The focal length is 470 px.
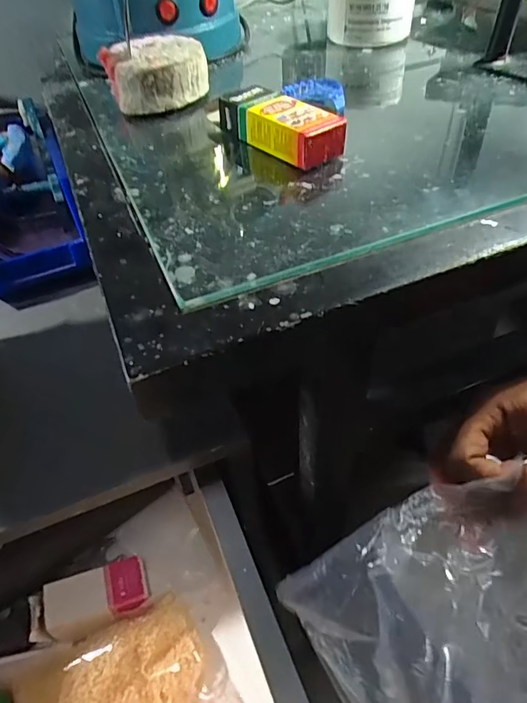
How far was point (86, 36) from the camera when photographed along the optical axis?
1.620 feet

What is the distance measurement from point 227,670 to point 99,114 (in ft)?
1.69

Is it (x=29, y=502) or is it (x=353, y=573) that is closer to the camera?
(x=353, y=573)

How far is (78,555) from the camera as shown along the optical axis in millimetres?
479

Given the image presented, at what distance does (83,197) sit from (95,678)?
39.6 cm

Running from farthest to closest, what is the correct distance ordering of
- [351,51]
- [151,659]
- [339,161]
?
[351,51]
[151,659]
[339,161]

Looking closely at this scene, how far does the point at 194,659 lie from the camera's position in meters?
0.41

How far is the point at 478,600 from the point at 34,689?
38.4 cm

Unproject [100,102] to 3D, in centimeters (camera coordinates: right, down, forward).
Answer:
(-15.3, -23.4, 43.9)

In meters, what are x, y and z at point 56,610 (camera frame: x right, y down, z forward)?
(-0.184, 0.230, 0.416)

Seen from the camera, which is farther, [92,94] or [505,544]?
[92,94]

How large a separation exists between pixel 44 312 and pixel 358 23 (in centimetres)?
45.5

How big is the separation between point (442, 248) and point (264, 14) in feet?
1.84

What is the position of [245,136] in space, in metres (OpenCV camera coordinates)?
(-0.014, -0.164, 0.356)

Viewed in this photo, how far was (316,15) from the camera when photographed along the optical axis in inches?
28.16

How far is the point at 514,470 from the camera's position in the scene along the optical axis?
274 millimetres

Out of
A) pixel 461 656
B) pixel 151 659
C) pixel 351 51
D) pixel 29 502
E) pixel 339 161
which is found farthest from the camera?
pixel 351 51

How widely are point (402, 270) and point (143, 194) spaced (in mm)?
180

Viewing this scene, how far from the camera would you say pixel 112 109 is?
1.385 ft

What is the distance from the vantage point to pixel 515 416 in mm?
282

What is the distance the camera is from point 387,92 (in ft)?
1.74

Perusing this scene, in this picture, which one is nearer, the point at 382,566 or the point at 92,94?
the point at 382,566

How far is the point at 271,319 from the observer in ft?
0.76
